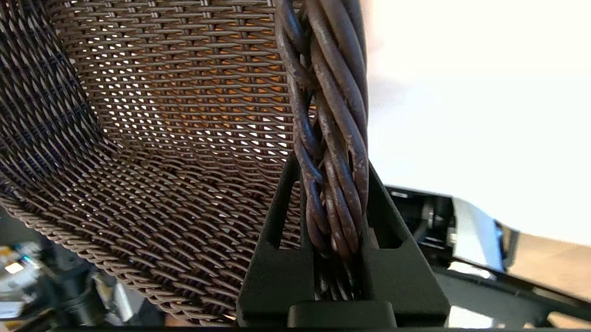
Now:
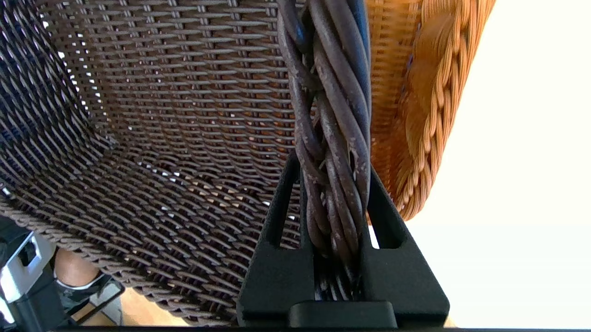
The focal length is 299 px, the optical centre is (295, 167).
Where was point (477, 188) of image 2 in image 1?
[476, 81]
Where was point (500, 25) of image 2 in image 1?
out of view
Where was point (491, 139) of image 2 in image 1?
[466, 29]
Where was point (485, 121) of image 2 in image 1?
[453, 16]
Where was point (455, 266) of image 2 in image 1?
[493, 169]
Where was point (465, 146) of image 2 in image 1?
[448, 47]
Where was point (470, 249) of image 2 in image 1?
[500, 144]
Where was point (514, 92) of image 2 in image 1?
out of view
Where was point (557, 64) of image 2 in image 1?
out of view
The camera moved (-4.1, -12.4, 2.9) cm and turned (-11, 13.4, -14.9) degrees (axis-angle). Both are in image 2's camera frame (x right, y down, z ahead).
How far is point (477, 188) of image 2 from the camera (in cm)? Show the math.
Same point in image 1: (476, 81)
Lens distortion: small
Corrected for the turn = (476, 81) rotated by (11, -13.4, 14.9) degrees = (420, 69)
Disparity in y = 69 − 188 = -119 px
Pixels from centre = 69 − 167 = -98 px
Depth = (focal length × move down − pixels from centre × move ahead) / disparity = (299 × (-12.4) − (-98) × 2.9) / (-119) = (-3707.6 − (-284.2)) / (-119) = -3423.4 / (-119) = 28.8 cm
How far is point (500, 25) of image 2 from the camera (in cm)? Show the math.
Same point in image 1: out of view, so can't triangulate
Depth ≈ 23.4 cm
